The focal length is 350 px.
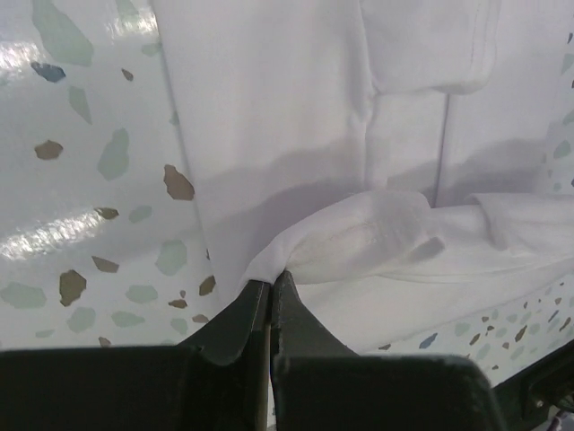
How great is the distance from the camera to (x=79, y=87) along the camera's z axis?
0.470ft

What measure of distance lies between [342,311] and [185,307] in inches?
3.79

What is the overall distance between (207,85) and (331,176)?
8.2 cm

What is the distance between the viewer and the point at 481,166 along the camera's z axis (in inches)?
9.43

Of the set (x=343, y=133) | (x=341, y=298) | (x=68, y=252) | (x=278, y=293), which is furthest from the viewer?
(x=341, y=298)

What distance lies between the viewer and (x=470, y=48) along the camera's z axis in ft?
0.560

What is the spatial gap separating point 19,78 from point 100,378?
6.05 inches

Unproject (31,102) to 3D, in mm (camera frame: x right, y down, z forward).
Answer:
(-105, -47, 140)

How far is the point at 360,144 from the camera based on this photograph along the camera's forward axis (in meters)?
0.199

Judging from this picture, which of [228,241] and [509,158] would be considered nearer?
[228,241]

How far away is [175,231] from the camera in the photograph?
0.181 metres

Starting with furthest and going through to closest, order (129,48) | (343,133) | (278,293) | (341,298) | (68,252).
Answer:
(341,298) > (343,133) > (68,252) > (129,48) > (278,293)

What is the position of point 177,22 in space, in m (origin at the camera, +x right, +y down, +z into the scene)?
(-0.049, -0.083, 0.147)

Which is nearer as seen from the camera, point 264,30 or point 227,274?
point 264,30

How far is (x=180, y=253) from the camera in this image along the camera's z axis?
0.613ft

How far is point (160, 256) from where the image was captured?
7.21 inches

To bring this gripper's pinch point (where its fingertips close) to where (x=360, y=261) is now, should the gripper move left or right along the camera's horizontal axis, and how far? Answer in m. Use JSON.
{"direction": "right", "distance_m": 0.040}

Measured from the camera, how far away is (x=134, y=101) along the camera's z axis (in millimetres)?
152

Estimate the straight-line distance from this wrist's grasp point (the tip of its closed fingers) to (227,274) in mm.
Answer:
60

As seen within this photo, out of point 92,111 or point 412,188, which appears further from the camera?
point 412,188

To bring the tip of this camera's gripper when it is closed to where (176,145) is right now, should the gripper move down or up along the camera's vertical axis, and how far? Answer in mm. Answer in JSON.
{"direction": "up", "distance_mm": 59}

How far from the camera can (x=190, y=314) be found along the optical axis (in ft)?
0.667

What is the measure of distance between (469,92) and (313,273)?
0.420 feet

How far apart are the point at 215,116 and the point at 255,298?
0.098m

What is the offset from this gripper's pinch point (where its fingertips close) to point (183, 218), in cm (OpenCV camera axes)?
(-4.8, -2.4, 3.2)

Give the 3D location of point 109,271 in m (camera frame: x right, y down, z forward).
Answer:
(-0.093, 0.027, 0.176)
